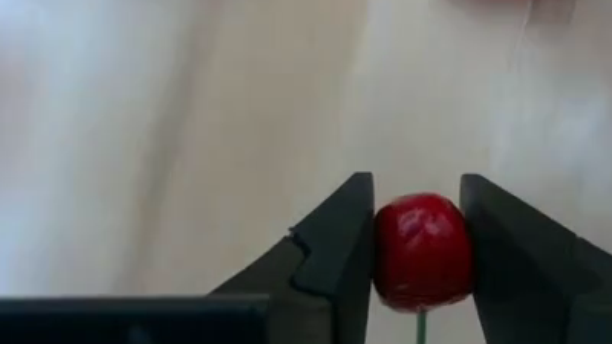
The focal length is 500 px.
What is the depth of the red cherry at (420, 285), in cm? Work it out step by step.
Real span ~ 1.7 cm
Edge pixels: (375, 285), (472, 285)
Span in the image = 472 - 375 = 97 px
Distance = focal length * real span / span in the image = 500 * 1.7 / 97 = 8.8 cm
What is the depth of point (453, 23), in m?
0.140
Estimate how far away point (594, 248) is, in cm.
7.1
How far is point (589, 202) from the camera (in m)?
0.132
